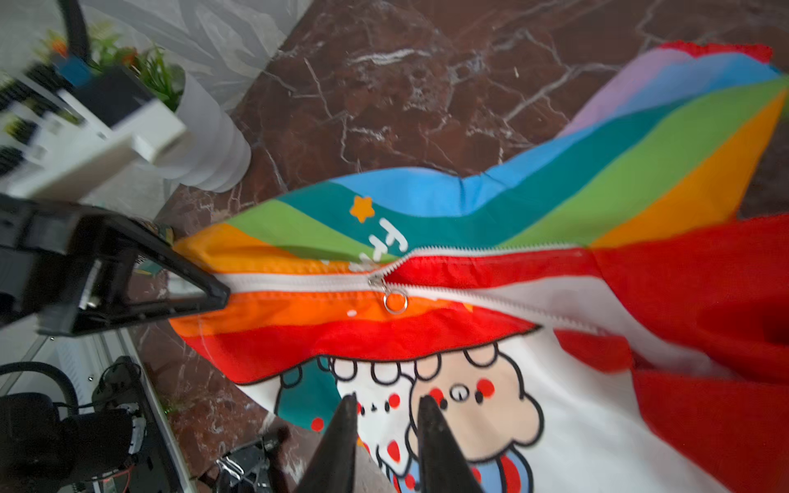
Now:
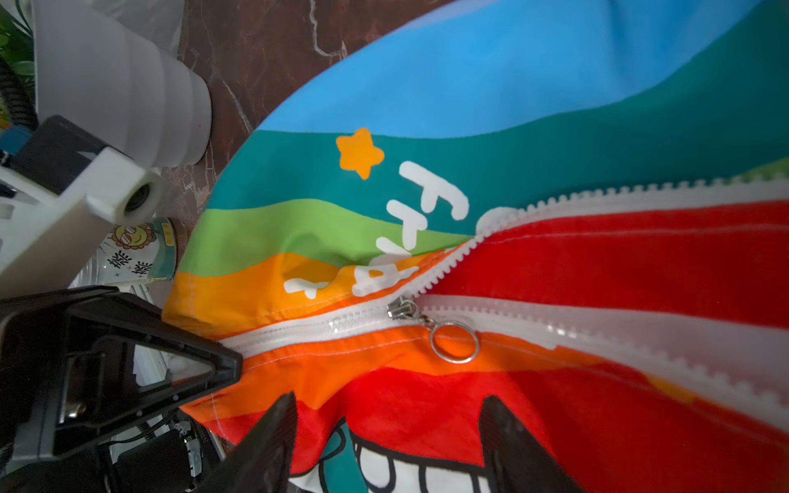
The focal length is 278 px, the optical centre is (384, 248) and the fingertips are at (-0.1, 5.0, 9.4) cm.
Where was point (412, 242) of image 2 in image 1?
[378, 258]
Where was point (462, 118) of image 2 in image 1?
[415, 209]
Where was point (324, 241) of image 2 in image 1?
[328, 247]
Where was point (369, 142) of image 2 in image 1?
[369, 204]
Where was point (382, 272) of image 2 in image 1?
[363, 264]
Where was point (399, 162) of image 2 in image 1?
[380, 218]
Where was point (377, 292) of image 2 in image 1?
[362, 271]
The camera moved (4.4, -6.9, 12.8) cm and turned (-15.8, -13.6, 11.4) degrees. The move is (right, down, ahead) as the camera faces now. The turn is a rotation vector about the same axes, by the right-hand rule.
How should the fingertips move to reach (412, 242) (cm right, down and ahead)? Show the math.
Same point in image 1: (378, 258)
Lens distortion: small
Corrected for the turn = (378, 258) rotated by (15.8, 13.6, -11.4) degrees = (440, 174)
Shift in y = 174 − 242 = -68 px
Pixels from centre = 174 − 248 = -74 px
Depth = (focal length × move down − pixels from centre × move ahead) / shift = (278 × (-6.9) − (-74) × 12.8) / (-68) = (-1918.2 − (-947.2)) / (-68) = -971 / (-68) = 14.3 cm
Right of the camera = (x − centre x) × depth / focal length = (412 − 384) × 14.3 / 278 = 1.4 cm
Down from the camera = (y − centre y) × depth / focal length = (242 − 248) × 14.3 / 278 = -0.3 cm
Offset = (right, down, depth) − fingertips = (1.4, -0.3, 14.3) − (-0.1, 5.0, 9.4) = (1.5, -5.3, 4.9) cm
Between the fingers? no
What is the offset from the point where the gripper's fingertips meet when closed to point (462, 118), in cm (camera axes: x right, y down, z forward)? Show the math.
Same point in image 1: (415, 209)
Lens distortion: small, but non-square pixels can throw off triangulation
Depth ≈ 11.8 cm
Right of the camera ≈ 3.3 cm
Down from the camera ≈ -5.2 cm
Offset = (right, down, depth) − fingertips = (3.3, -5.2, 11.8) − (-0.1, 5.0, 9.4) = (3.4, -10.2, 2.4) cm
Between the fingers? no
